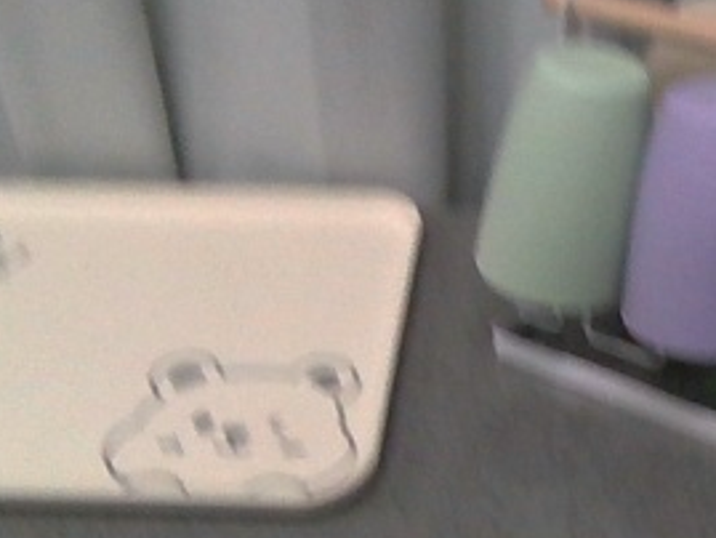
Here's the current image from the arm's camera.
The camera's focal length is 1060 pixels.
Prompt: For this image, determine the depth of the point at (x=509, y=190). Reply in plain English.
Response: 49.7 cm or so.

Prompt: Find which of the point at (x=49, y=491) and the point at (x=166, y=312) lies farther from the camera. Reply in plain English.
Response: The point at (x=166, y=312), by depth.

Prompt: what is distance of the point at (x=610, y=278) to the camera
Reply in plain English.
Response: 48.9 cm or so.

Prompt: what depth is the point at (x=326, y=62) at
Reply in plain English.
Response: About 65.9 cm.

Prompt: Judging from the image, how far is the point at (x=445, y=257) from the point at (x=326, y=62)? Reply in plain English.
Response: I'd say 13.7 cm.

